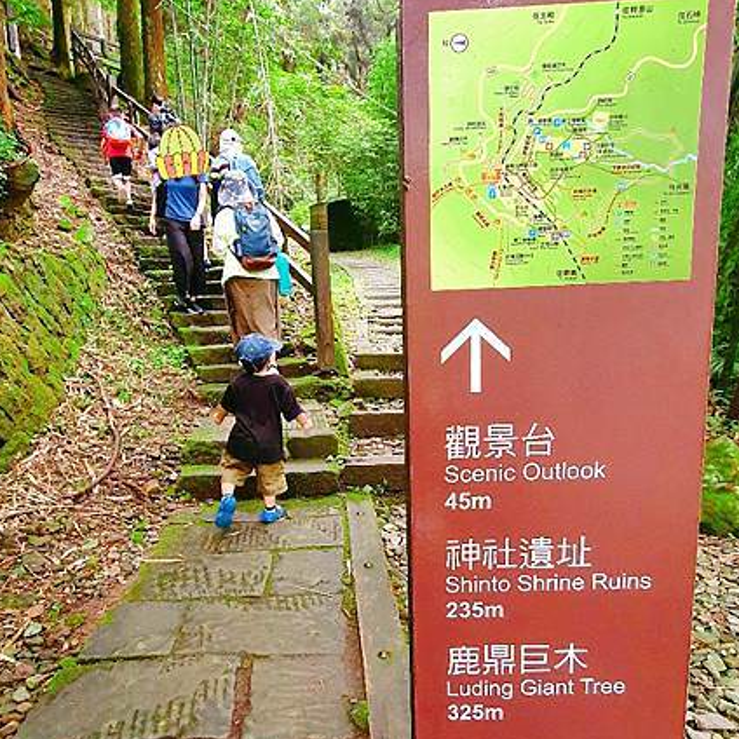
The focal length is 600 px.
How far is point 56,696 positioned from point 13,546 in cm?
112

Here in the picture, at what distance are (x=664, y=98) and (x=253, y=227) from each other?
3788 mm

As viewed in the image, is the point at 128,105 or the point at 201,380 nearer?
the point at 201,380

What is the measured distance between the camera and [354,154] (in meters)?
15.3

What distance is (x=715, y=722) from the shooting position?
2.29m

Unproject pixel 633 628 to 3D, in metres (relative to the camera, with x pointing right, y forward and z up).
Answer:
(0.54, 1.23, -0.53)

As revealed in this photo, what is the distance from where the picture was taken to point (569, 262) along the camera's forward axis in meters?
1.19

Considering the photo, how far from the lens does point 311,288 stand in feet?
16.5

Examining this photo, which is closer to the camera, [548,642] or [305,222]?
[548,642]

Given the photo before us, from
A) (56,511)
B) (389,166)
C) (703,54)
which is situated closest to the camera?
(703,54)

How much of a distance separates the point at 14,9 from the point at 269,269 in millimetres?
8280

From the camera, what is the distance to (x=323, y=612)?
2577 millimetres

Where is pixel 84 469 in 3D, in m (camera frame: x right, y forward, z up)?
(-1.83, 3.67, -0.64)

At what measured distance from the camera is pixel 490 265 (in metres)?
1.18

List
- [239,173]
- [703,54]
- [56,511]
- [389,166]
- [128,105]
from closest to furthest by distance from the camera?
[703,54]
[56,511]
[239,173]
[128,105]
[389,166]

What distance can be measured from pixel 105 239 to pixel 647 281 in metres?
6.93

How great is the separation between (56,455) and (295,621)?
2.14m

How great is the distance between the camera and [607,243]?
118 centimetres

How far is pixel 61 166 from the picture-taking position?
26.5ft

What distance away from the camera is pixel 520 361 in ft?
3.92

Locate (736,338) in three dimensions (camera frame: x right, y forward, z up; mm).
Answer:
(2659, 4582, 208)

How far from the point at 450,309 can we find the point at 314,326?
174 inches

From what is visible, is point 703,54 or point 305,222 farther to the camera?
point 305,222
